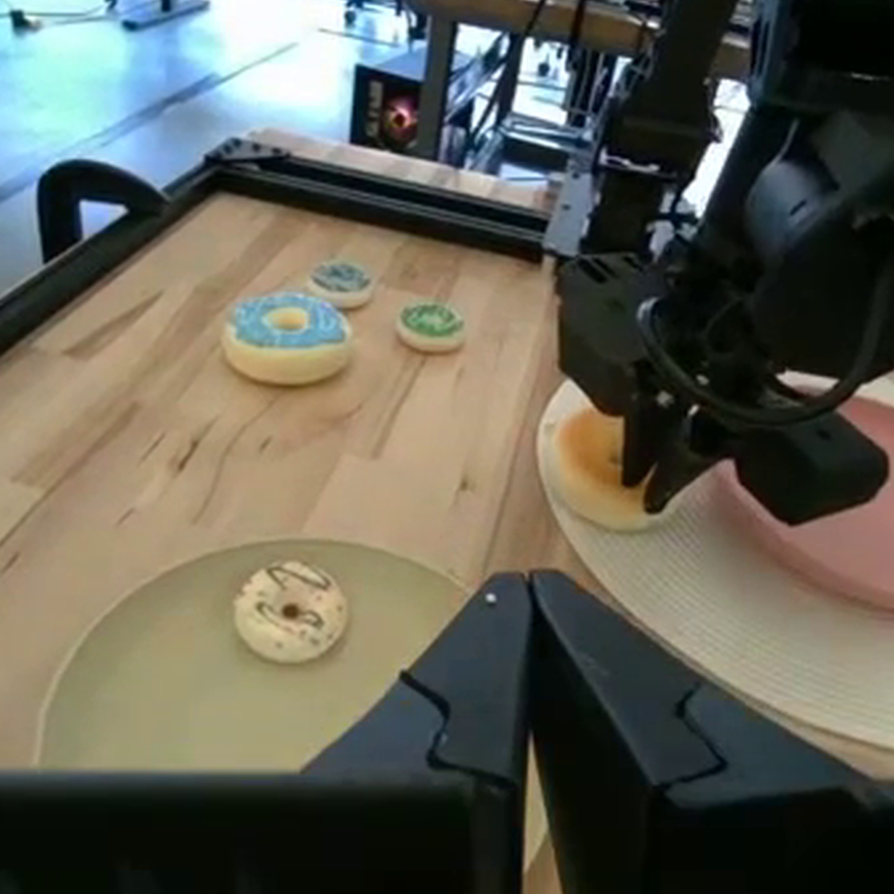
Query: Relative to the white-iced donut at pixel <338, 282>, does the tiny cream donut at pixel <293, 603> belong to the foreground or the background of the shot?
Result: the foreground
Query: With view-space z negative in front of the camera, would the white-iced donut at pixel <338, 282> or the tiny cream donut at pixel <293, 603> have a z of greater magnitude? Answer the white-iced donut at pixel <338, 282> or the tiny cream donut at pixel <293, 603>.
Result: the white-iced donut
